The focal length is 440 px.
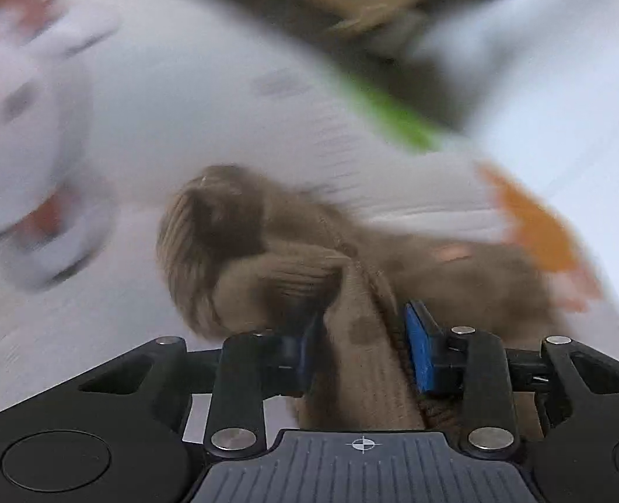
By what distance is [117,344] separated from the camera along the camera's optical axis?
0.186m

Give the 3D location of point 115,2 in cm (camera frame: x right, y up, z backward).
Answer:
(-16.5, 19.5, -28.9)

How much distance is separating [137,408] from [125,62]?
265mm

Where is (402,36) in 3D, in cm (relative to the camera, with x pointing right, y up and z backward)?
(37.1, 89.4, -164.5)

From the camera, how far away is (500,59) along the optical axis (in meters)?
1.207

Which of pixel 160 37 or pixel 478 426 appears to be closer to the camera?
pixel 478 426

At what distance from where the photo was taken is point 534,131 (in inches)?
40.88

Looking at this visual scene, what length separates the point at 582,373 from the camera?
76mm

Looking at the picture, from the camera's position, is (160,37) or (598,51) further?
(598,51)

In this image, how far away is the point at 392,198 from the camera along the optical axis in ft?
1.129

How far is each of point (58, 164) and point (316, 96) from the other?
0.694ft

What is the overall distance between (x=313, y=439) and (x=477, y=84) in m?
1.467

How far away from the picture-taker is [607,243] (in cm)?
77.6

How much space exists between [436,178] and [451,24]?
144.6 centimetres

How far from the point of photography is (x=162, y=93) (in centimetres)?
27.1

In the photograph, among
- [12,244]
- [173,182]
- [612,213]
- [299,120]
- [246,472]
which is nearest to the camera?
[246,472]

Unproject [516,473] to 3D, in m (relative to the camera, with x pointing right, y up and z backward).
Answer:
(0.029, -0.033, -0.053)

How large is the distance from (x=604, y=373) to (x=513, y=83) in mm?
1315

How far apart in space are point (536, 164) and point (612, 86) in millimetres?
294

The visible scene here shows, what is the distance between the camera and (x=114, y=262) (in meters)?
0.208

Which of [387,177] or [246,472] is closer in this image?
[246,472]

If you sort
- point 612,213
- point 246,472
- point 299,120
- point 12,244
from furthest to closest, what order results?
point 612,213 → point 299,120 → point 12,244 → point 246,472

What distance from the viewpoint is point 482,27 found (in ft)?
4.310
